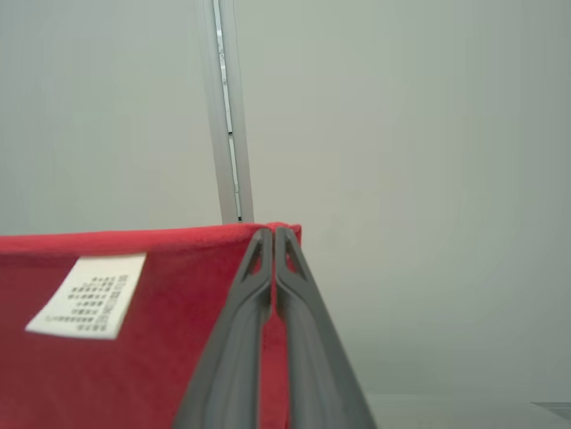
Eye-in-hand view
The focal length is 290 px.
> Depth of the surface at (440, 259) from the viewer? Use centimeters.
53.6
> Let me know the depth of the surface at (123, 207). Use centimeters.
56.4
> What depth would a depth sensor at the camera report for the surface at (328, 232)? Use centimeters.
53.9
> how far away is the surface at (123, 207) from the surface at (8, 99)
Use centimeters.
31.2
